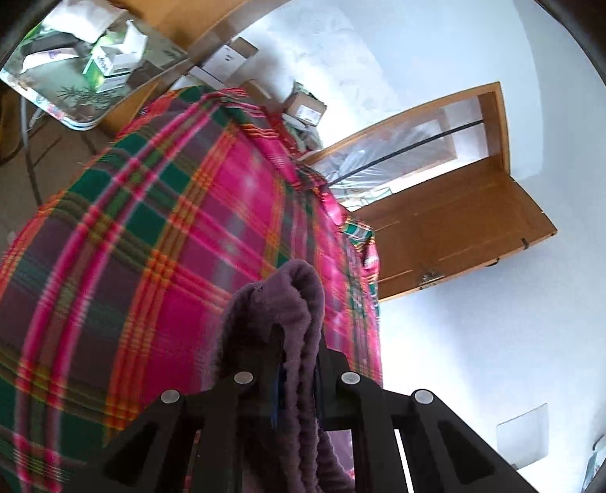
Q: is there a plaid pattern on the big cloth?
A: Yes, it's a multicolored plaid with pink, green and orange.
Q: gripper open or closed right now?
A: Closed on purple fabric
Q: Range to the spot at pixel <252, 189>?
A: 373 millimeters
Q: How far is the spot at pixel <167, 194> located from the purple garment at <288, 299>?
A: 204 millimeters
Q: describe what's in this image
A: A wrist-camera view of a black gripper with purple fabric at its jaws, over a bright plaid cloth, with an open wooden cabinet, a tray of small items and a pale wall around it.
